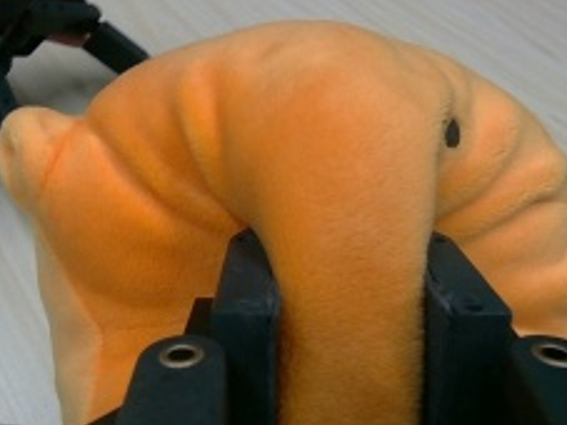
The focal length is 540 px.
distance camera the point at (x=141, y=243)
0.116 m
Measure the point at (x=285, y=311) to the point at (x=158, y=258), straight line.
0.043 m
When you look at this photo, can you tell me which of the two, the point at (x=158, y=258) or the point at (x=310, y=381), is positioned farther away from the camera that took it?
The point at (x=158, y=258)
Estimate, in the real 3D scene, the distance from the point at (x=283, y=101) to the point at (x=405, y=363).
0.047 m
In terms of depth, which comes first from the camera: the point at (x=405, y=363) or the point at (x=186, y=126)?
The point at (x=405, y=363)
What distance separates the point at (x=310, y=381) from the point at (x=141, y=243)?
0.052 m
